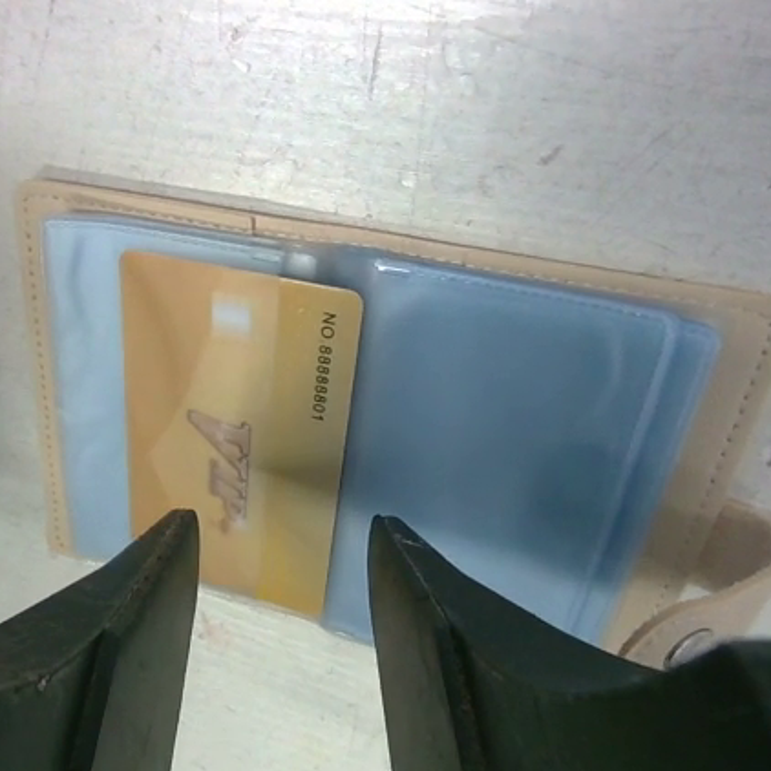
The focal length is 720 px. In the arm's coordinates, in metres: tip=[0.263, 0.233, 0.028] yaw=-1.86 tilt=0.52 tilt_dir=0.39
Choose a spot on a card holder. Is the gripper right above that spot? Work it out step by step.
Card holder: pixel (735, 329)
Where the gripper would land: (312, 480)
Error right in the picture ≈ 0.078 m
Error up in the picture ≈ 0.044 m
Picture right, in the arm's axes = (cos(yaw), sin(yaw)) = (cos(-1.86), sin(-1.86)) = (-0.285, -0.958)
Picture up, in the arm's axes = (-sin(yaw), cos(yaw)) = (0.958, -0.285)
Move = error right × picture right + error up × picture up = 0.078 × (-0.285, -0.958) + 0.044 × (0.958, -0.285) = (0.020, -0.087) m
Goal = tip + move = (0.263, 0.233) + (0.020, -0.087) = (0.283, 0.146) m
Distance to move = √(0.020² + (-0.087)²) = 0.089 m
Lined up (within 0.02 m)? 0.089 ≥ 0.02, so no
